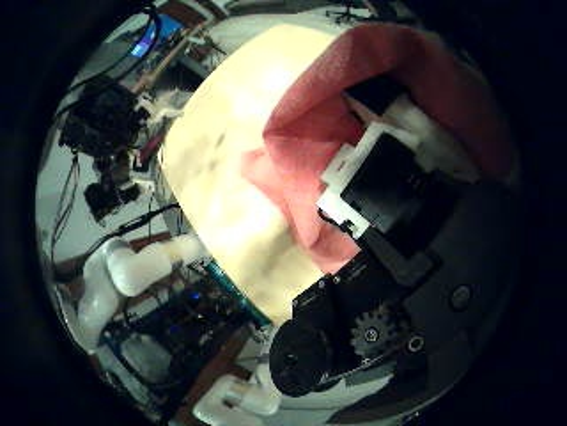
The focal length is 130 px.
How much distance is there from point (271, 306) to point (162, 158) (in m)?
0.674

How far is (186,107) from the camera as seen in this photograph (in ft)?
1.157

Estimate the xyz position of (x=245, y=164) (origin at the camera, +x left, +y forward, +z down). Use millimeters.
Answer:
(56, 210, -74)

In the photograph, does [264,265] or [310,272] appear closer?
[310,272]

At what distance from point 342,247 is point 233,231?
260mm

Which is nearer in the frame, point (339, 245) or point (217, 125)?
point (339, 245)

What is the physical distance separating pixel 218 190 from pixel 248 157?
170mm

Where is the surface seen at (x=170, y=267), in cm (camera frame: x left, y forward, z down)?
(28.8, 27.4, 15.3)

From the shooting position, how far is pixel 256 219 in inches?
12.14

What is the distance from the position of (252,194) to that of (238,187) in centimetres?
4.3

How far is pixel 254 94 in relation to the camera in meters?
0.274

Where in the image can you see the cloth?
[293, 169]

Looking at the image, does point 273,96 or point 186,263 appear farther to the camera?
point 186,263

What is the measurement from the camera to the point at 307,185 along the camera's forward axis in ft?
0.621

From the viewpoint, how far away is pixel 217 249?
0.359 meters

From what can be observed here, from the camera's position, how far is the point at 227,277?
1.372ft

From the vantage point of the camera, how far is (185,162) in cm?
36.7

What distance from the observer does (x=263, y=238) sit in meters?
0.309
